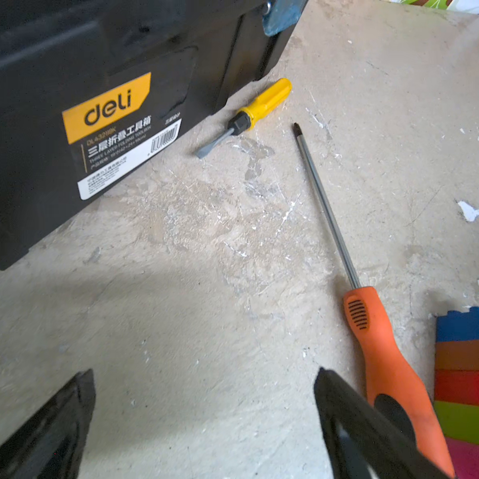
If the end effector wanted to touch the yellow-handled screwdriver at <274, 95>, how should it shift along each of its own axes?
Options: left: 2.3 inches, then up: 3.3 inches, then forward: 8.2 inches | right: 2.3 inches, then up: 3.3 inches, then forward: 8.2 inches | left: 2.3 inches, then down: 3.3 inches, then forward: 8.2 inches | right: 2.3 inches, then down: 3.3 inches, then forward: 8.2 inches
right: 2.3 inches, then up: 3.3 inches, then forward: 8.2 inches
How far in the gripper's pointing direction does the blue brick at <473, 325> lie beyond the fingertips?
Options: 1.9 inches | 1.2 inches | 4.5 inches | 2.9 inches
2.9 inches
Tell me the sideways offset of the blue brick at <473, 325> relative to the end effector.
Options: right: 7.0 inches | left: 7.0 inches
right: 7.0 inches
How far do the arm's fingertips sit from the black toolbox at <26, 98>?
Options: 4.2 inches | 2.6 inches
4.2 inches
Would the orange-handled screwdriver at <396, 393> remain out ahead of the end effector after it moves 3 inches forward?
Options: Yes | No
No
